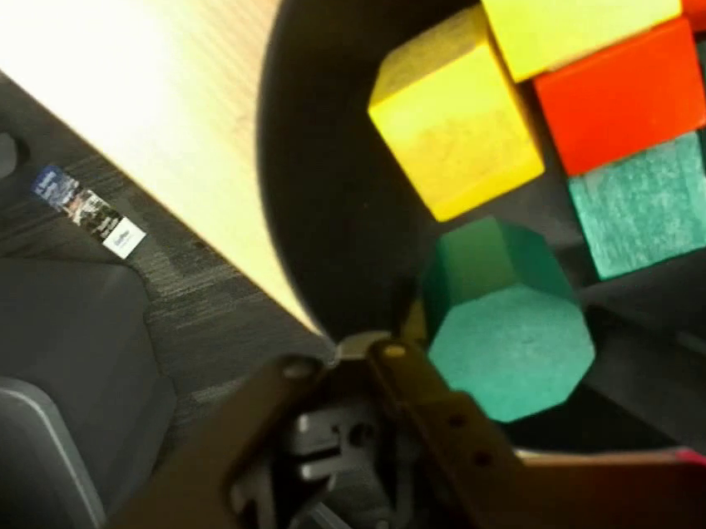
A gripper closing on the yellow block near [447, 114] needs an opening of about 3.3 cm.
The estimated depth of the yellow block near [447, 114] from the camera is 14.5 cm.
